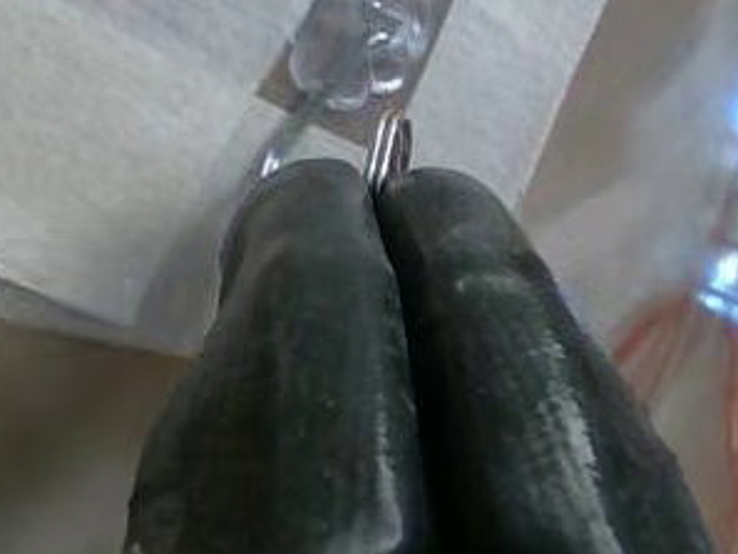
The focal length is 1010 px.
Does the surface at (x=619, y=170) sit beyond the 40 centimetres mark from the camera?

nope

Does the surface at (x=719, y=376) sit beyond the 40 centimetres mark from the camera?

nope

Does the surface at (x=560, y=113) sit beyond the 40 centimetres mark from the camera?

nope

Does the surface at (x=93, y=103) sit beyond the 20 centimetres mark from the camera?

nope

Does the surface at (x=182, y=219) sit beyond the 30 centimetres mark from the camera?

nope

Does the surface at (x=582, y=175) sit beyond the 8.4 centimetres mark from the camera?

yep

